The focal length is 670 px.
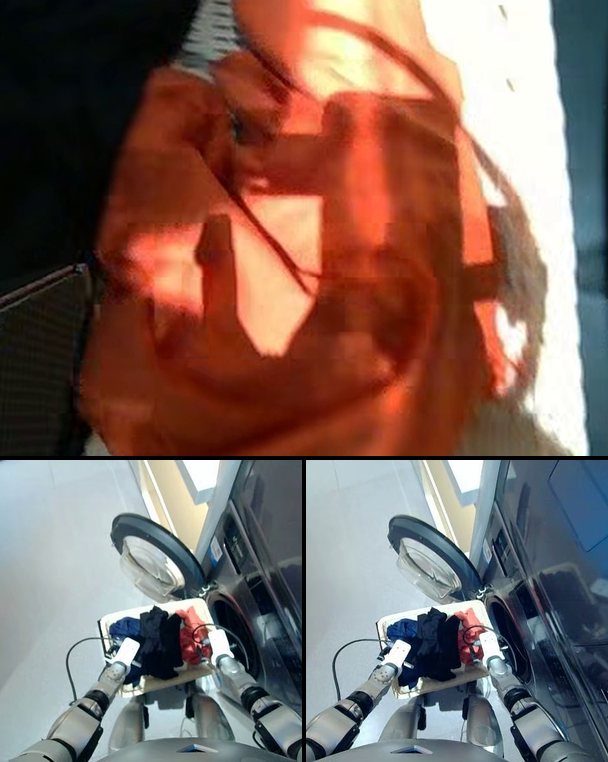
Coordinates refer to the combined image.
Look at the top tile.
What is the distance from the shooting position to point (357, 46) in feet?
0.781

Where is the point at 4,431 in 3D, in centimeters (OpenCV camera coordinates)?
(-3.8, 2.6, 8.5)

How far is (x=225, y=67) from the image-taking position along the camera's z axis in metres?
0.246

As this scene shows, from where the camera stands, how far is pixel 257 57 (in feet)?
0.802

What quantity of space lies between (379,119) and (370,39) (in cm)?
2.9

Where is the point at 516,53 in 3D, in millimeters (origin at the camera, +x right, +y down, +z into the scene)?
(73, -59, 224)

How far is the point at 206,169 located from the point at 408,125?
0.074 metres

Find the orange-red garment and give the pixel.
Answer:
(300,308)

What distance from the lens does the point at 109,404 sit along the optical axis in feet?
0.789

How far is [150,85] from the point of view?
24.0cm

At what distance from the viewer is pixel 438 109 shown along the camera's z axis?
24.0 cm

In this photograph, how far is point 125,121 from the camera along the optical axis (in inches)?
9.35

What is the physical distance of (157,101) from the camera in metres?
0.239

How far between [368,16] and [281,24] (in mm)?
32
